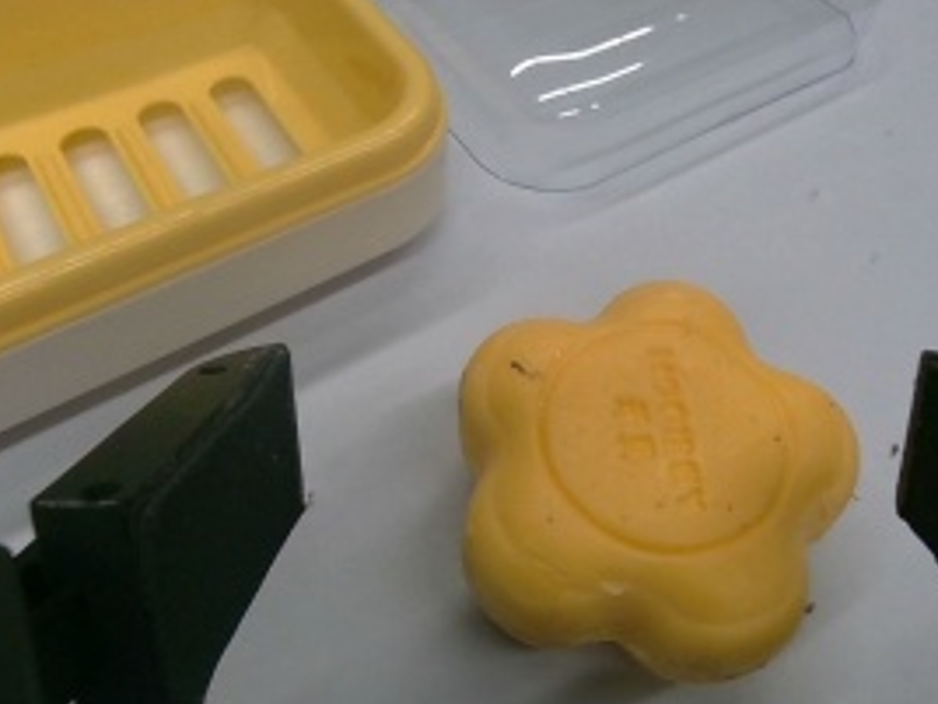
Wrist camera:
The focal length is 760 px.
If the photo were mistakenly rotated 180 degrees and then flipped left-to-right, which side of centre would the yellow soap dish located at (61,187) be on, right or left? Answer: Left.
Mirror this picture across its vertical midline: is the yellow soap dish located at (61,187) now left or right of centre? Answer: Right.
